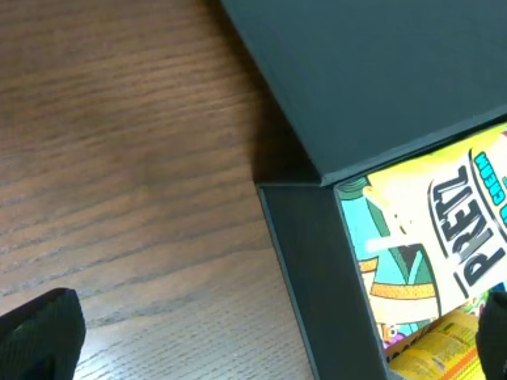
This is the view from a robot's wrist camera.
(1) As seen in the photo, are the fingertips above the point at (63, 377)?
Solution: Yes.
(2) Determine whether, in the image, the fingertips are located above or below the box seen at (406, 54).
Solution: The fingertips appear below the box seen at (406, 54) in the image.
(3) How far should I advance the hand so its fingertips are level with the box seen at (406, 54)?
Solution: 15.6 cm ahead.
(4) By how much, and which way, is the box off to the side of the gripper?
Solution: Looks like 6.8 cm to the right.
